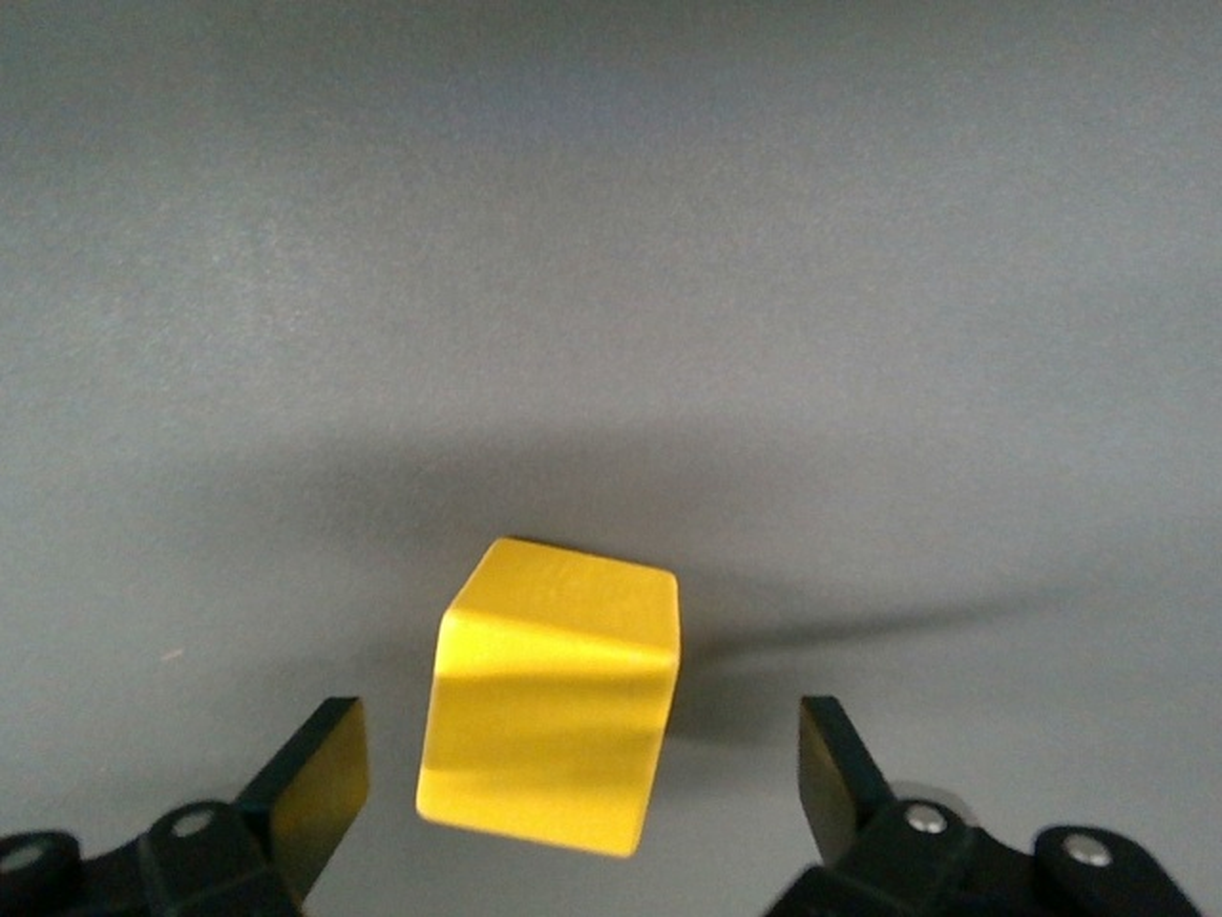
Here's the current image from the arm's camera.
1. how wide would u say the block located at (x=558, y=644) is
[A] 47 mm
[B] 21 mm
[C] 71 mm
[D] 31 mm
A
